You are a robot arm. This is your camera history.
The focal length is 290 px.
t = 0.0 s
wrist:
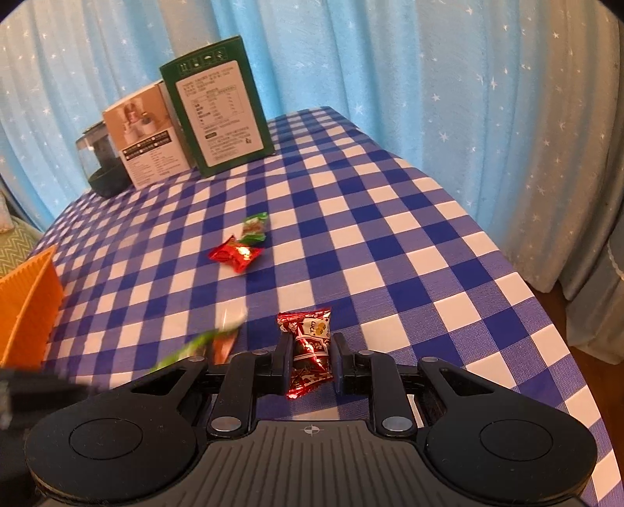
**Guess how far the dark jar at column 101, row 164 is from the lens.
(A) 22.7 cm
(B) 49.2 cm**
(B)

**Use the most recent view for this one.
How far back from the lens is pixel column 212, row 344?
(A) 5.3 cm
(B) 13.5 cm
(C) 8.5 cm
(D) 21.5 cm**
(D)

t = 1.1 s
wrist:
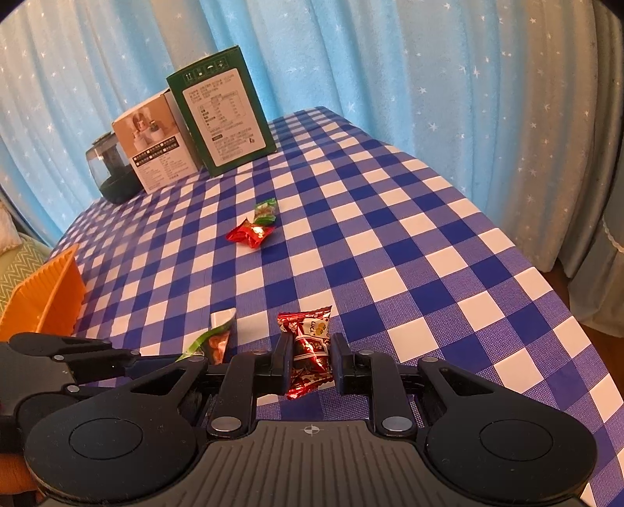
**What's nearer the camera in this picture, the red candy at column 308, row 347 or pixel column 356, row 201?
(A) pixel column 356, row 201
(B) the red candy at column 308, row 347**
(B)

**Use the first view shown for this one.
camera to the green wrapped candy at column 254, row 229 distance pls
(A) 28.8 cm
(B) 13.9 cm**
(A)

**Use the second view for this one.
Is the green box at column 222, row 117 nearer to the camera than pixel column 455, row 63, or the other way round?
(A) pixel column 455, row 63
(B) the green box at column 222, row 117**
(B)

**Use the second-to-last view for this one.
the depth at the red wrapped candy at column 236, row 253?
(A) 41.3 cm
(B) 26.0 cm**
(B)

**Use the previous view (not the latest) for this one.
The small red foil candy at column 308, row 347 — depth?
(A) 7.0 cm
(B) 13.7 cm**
(B)

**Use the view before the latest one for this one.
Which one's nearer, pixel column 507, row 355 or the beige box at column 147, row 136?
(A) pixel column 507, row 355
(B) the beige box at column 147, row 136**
(A)

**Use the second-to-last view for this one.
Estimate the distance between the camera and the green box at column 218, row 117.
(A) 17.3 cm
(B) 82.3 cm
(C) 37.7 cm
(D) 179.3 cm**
(C)

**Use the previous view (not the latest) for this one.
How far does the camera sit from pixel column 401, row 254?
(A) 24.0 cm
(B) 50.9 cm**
(A)

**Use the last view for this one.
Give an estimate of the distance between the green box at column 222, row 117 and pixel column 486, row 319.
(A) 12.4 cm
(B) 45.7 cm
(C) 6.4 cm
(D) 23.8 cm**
(B)

